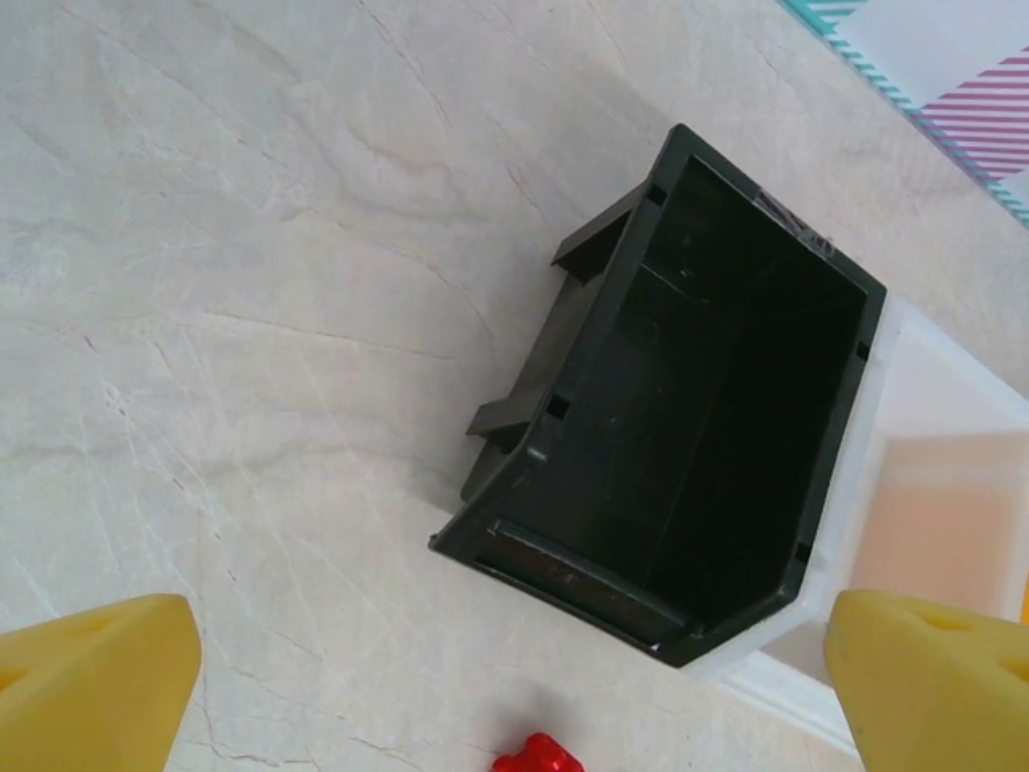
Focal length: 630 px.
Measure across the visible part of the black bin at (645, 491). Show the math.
Actual span ~ 18.0 cm
Edges: (581, 617), (780, 206)
Apparent span = sqrt((780 - 581)**2 + (617 - 206)**2) = 457 px
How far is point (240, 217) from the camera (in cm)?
25.0
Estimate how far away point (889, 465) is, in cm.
35.9
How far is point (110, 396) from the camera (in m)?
0.225
